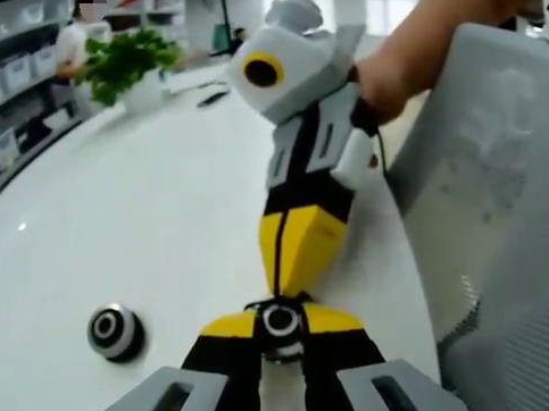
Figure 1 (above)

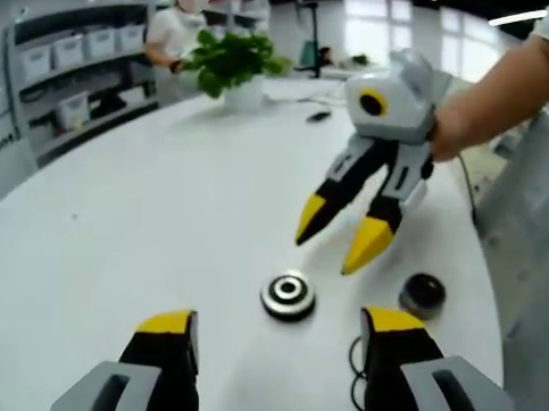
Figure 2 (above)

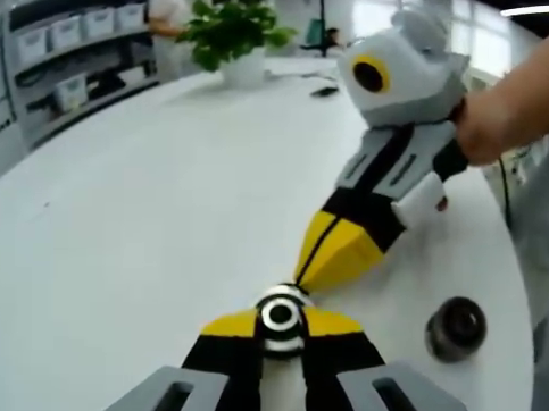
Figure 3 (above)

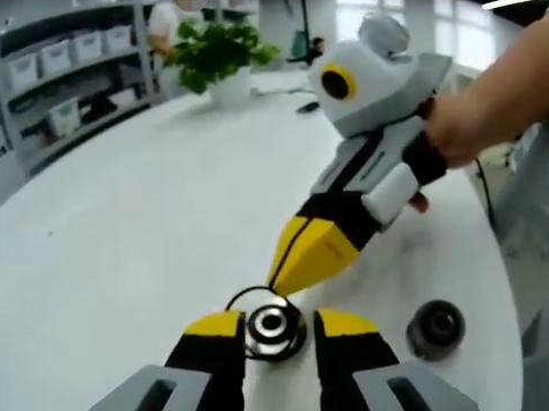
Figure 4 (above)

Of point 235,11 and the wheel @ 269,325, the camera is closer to the wheel @ 269,325.
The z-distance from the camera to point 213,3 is 243.7 centimeters.
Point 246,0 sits 312.4 centimeters from the camera.
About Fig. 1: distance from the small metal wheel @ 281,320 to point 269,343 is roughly 1.4 centimeters
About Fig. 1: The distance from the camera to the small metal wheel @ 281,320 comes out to 11.5 centimeters.
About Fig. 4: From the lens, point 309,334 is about 14.7 centimeters away.
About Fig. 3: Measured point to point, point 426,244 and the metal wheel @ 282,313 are 13.8 centimeters apart.
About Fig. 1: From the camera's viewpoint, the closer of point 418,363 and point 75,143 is point 418,363.
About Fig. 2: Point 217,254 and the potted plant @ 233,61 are 63.2 centimeters apart.
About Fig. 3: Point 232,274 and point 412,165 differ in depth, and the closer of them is point 412,165.
